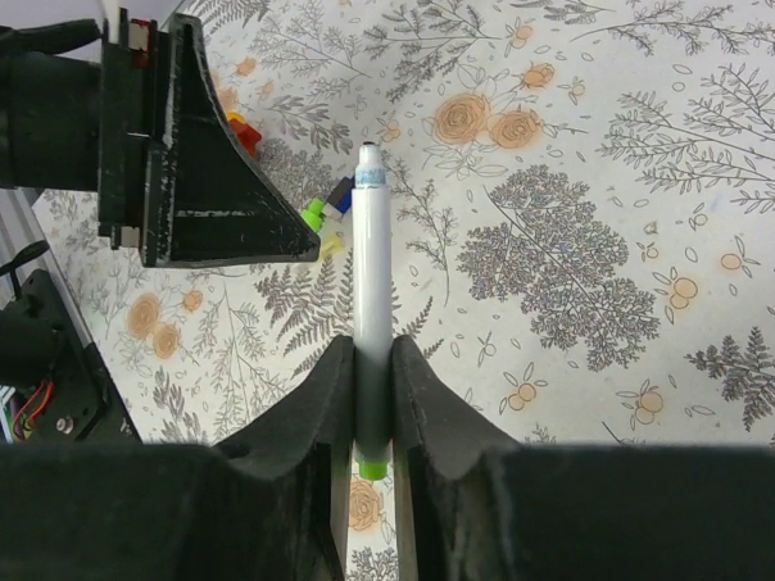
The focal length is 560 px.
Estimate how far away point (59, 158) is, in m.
0.224
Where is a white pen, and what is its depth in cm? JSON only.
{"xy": [372, 302], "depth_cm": 13.1}
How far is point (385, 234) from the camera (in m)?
0.131
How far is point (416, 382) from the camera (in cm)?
10.6
